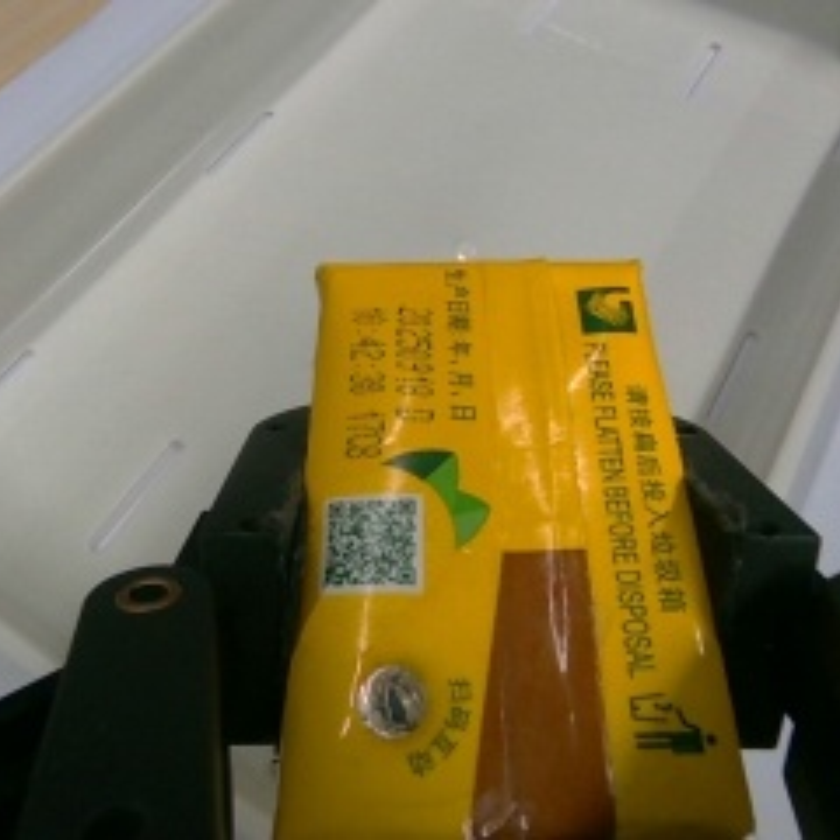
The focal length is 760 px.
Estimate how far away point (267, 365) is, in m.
0.221
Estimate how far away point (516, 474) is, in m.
0.079
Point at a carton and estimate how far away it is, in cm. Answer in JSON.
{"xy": [505, 561], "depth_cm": 7.5}
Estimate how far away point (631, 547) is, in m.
0.076
